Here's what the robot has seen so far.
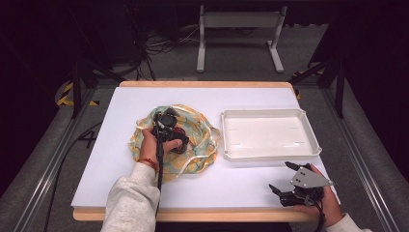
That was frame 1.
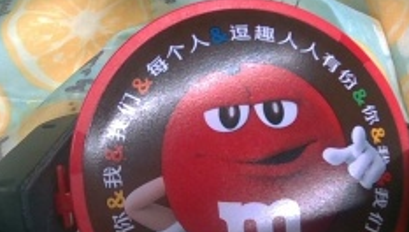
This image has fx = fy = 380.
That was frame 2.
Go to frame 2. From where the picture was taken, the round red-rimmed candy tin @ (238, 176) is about 6.1 centimeters away.
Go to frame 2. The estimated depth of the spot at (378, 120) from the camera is 6.8 centimeters.
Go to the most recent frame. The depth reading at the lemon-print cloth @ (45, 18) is 12.9 centimeters.
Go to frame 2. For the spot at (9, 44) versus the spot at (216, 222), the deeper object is the spot at (9, 44).
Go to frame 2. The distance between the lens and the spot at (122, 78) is 6.2 centimeters.
